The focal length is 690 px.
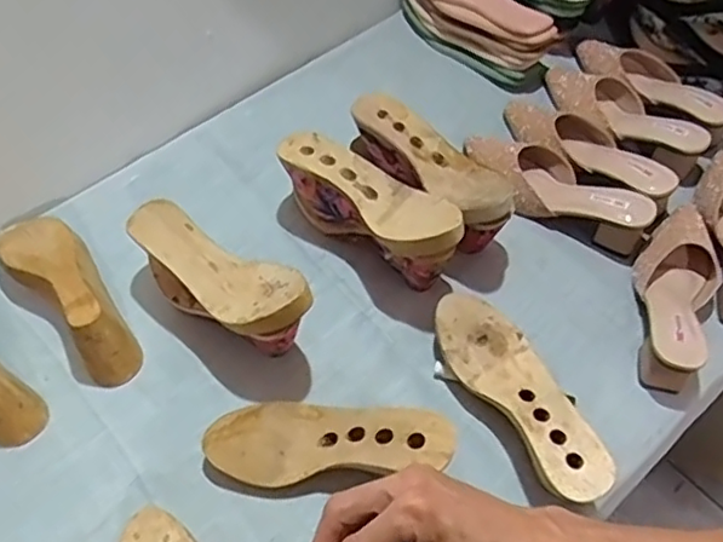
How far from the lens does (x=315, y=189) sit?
0.797m

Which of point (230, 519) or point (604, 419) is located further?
point (604, 419)

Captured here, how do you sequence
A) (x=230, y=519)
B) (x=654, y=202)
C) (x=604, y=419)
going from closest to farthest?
(x=230, y=519), (x=604, y=419), (x=654, y=202)

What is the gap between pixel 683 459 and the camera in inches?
60.80

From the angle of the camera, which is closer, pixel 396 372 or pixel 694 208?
pixel 396 372

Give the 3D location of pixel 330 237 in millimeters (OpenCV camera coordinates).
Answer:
(-39, -42, 865)

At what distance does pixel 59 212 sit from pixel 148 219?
0.188 metres

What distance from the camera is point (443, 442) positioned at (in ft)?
2.067

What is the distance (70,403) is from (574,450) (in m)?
0.518

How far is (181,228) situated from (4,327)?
0.241 m

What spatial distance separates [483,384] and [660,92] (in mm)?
525

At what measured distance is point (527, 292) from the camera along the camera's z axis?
0.837 metres

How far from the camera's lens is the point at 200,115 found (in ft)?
3.316

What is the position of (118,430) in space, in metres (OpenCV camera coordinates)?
(-0.256, 0.167, 0.726)

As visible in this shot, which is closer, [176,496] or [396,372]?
[176,496]

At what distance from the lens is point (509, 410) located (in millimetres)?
675

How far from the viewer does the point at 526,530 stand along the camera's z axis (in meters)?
0.432

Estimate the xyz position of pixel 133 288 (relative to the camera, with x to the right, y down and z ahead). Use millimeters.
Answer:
(-267, 21, 810)

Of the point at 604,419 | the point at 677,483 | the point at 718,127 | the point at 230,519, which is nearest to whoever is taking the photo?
the point at 230,519

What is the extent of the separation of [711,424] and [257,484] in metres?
1.234

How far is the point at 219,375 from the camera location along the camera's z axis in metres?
0.765

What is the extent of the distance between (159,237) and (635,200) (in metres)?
0.555

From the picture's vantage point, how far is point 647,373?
2.450 feet
